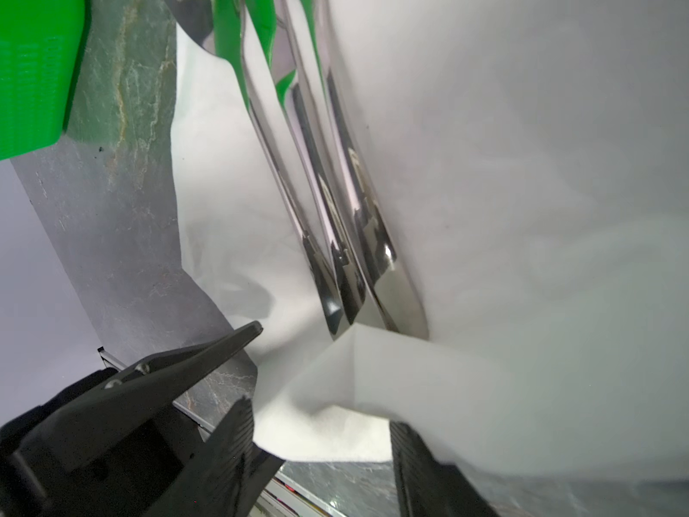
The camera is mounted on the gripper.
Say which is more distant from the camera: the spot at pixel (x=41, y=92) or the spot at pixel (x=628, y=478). The spot at pixel (x=41, y=92)
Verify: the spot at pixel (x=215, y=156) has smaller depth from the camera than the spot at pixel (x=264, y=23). No
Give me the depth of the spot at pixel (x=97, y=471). 4.5 in
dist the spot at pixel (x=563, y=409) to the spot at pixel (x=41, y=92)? 12.2 in
